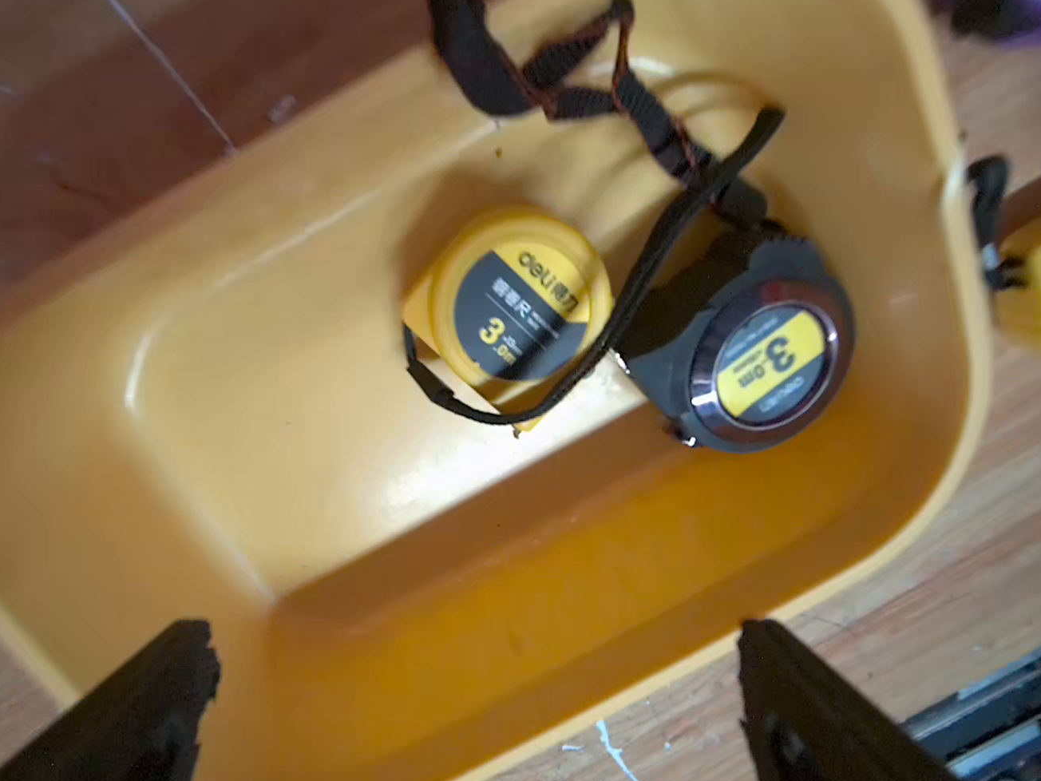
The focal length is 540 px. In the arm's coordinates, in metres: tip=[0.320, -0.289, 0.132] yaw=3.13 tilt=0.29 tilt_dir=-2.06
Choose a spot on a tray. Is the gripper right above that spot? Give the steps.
Tray: pixel (272, 475)
Going straight down, the gripper lands at: (423, 426)
Offset right in the image ≈ -0.056 m
Offset up in the image ≈ -0.016 m
Image right, in the arm's axes = (cos(yaw), sin(yaw)) = (cos(3.13), sin(3.13)) = (-1.000, 0.012)
Image up, in the arm's axes = (-sin(yaw), cos(yaw)) = (-0.012, -1.000)
Move = offset right * image right + offset up * image up = -0.056 * (-1.000, 0.012) + (-0.016) * (-0.012, -1.000) = (0.056, 0.015) m
Goal = tip + move = (0.320, -0.289) + (0.056, 0.015) = (0.376, -0.274) m
Distance to move = sqrt(0.056^2 + 0.015^2) = 0.058 m
Lined up (within 0.02 m)? 0.058 >= 0.02, so no
